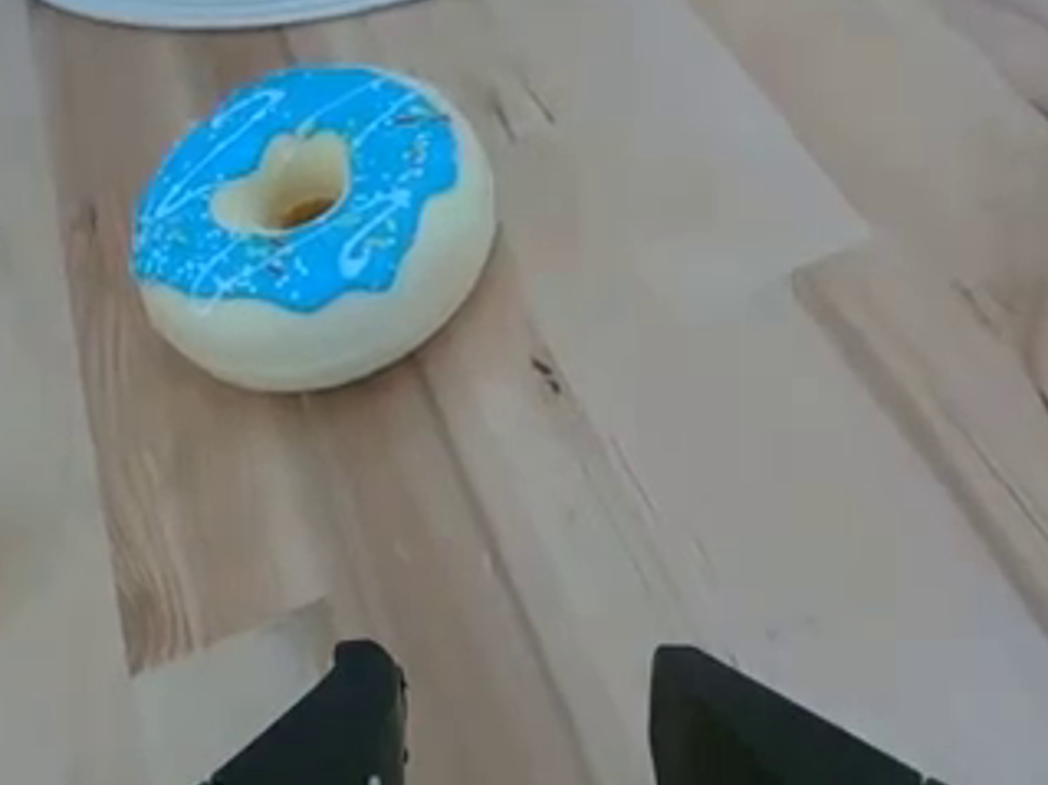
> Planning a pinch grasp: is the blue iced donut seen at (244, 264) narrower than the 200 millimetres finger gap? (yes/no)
yes
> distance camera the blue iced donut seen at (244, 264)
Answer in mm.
221 millimetres
